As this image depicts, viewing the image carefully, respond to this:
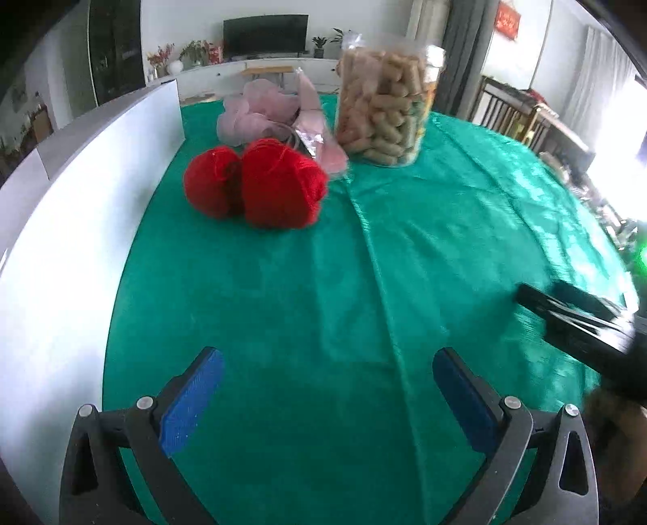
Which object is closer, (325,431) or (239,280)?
(325,431)

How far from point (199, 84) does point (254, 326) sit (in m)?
2.912

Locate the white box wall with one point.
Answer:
(81, 194)

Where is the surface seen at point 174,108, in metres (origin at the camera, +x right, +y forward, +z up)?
(-0.191, 0.211, 0.209)

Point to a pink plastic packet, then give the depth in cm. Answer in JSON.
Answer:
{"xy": [316, 133], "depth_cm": 18.8}

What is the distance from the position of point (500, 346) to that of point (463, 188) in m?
0.199

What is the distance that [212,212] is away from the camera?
0.168 metres

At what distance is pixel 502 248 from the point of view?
0.205 m

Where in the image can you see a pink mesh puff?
(259, 111)

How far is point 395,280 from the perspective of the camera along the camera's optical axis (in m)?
0.168

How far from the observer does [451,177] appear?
0.270 meters

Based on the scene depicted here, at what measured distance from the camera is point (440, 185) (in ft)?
0.825

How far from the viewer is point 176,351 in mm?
121

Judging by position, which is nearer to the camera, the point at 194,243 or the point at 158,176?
the point at 194,243

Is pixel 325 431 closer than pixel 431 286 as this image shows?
Yes

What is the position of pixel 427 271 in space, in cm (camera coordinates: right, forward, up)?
(7.4, 17.5, 0.3)

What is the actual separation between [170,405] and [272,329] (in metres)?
0.081

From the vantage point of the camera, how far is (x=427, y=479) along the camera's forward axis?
0.303ft

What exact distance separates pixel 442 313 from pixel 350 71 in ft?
0.795

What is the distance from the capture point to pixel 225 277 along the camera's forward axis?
0.508 ft
